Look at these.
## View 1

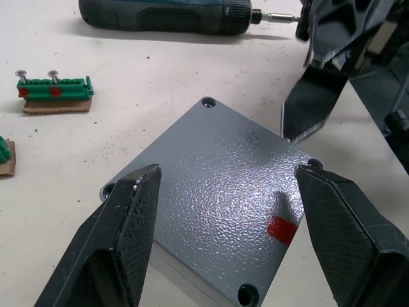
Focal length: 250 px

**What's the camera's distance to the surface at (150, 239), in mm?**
82mm

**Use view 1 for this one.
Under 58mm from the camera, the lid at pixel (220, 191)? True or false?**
false

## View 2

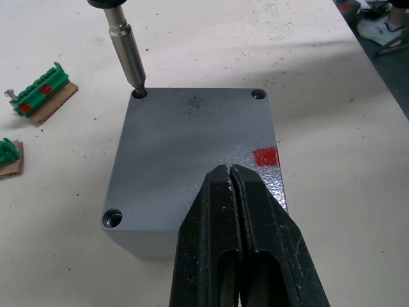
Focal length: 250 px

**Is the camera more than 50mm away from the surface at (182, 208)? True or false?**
true

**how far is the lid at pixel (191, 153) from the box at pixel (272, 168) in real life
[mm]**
35mm

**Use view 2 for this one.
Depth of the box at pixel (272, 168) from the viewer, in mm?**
106mm

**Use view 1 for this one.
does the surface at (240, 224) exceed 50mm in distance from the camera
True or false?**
true

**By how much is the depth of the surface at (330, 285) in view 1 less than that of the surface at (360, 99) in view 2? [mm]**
134mm

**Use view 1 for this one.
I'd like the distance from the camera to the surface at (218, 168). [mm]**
111mm

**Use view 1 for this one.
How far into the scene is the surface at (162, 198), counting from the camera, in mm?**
102mm

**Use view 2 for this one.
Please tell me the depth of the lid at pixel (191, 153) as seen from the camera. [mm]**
111mm

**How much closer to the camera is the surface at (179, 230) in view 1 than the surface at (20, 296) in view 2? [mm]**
36mm

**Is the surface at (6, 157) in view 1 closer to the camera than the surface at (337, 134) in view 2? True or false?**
true

